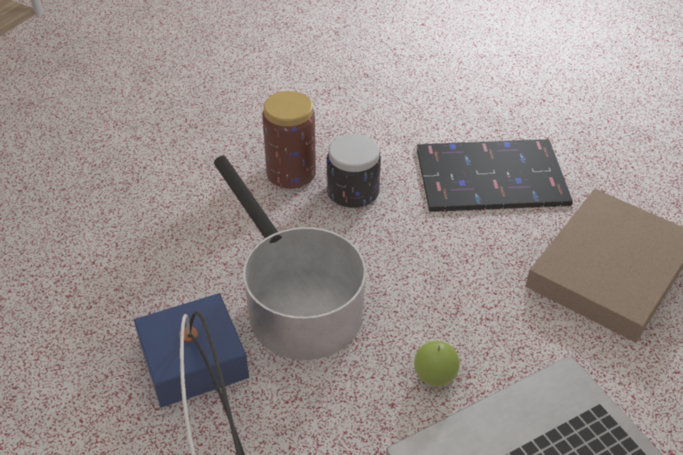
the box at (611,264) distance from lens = 127 cm.
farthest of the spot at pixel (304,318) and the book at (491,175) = The book at (491,175).
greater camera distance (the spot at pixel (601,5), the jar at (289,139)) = The spot at pixel (601,5).
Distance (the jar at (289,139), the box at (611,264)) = 53 cm.
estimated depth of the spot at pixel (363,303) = 126 cm.
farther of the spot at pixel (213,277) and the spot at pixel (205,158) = The spot at pixel (205,158).
